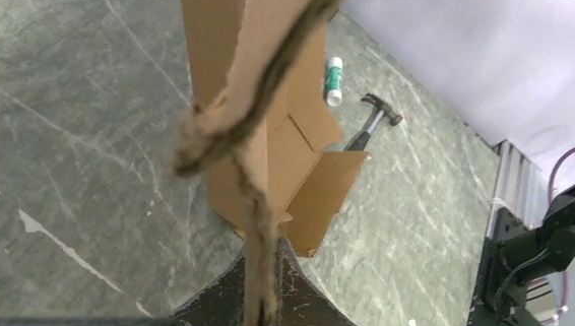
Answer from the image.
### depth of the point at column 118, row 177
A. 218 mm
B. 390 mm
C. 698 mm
B.

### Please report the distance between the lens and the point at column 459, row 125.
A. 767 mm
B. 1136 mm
A.

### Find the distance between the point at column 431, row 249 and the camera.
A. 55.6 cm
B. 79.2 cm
A.

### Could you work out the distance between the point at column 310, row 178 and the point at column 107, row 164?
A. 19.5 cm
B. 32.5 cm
A.

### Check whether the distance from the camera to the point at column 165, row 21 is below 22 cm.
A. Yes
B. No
B.

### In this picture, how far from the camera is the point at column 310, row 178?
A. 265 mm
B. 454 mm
B.

